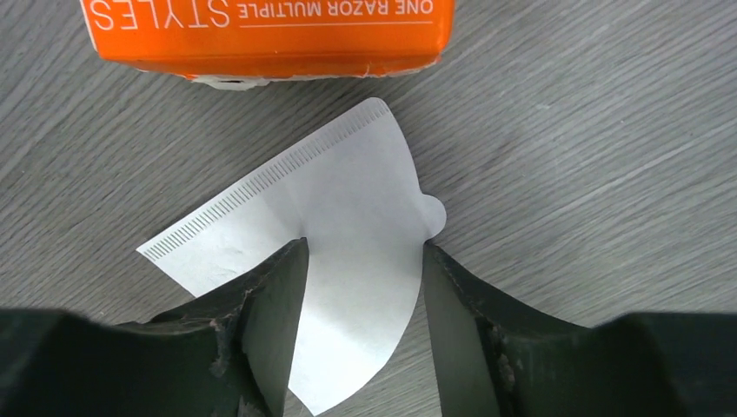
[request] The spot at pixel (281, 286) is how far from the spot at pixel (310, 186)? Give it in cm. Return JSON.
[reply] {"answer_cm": 4.9}
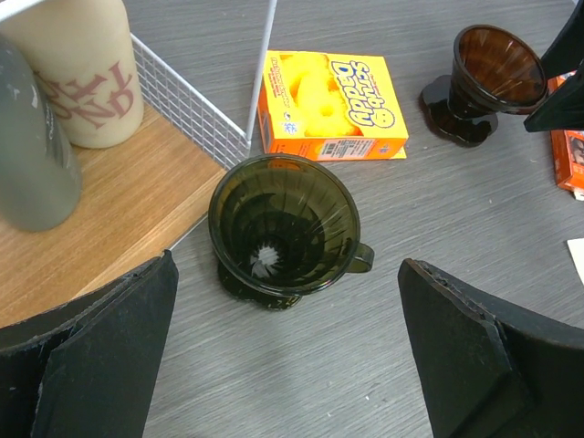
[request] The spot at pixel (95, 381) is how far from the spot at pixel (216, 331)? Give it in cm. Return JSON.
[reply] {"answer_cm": 22.9}
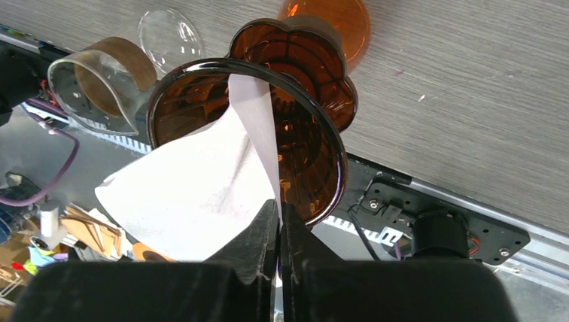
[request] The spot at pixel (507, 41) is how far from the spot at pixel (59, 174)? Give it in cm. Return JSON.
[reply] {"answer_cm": 51.1}
